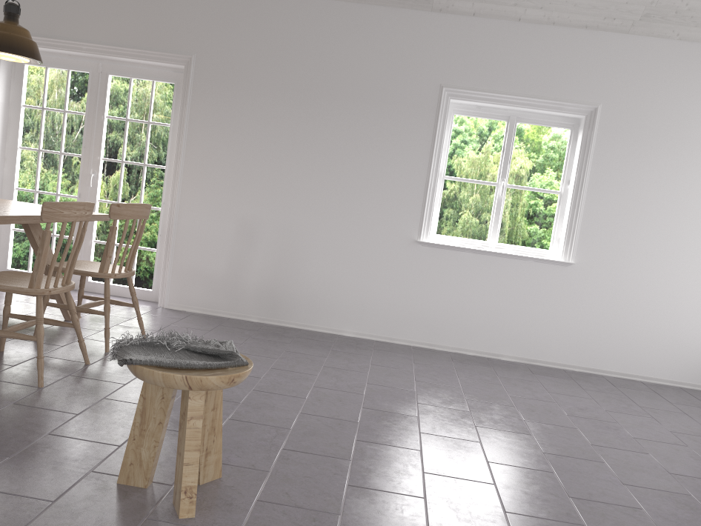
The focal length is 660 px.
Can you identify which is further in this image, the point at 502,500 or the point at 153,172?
the point at 153,172

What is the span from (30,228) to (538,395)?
3514 mm

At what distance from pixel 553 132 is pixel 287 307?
8.52ft

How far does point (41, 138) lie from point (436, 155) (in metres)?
3.39

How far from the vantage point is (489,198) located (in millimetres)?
5442

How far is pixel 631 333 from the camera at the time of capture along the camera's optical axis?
5236 millimetres

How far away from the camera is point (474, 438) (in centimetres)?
330

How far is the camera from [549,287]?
525 cm

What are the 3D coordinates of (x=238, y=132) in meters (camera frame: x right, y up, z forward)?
(-0.91, 1.06, 5.34)

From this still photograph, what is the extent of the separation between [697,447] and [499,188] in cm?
248

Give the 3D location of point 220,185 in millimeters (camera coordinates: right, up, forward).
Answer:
(-1068, 635, 5390)

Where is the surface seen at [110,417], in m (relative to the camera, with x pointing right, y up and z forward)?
(-1.06, -0.68, 2.88)

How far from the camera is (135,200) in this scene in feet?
18.6

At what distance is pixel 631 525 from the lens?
254 cm

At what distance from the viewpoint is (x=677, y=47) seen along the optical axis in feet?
16.5

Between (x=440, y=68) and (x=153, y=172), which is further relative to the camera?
(x=153, y=172)

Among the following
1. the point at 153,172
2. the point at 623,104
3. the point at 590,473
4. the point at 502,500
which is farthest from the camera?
the point at 153,172

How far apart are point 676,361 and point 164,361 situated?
14.7ft

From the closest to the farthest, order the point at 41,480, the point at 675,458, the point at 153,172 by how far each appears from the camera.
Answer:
the point at 41,480, the point at 675,458, the point at 153,172

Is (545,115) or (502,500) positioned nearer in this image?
(502,500)

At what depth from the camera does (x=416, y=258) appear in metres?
5.32

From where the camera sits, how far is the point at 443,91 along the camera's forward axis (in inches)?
204

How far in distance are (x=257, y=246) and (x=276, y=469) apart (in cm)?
301
